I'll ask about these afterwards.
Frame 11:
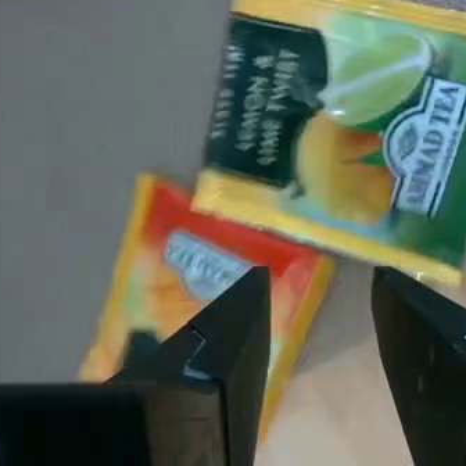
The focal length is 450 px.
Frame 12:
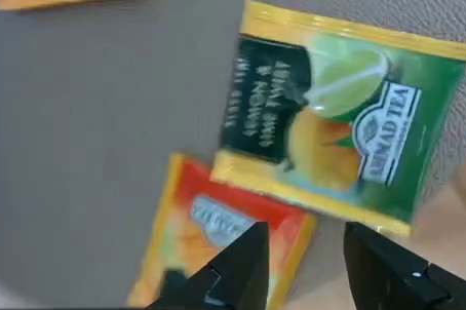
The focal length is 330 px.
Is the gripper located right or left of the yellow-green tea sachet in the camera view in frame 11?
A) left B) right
A

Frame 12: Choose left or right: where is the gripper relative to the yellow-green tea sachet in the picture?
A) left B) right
A

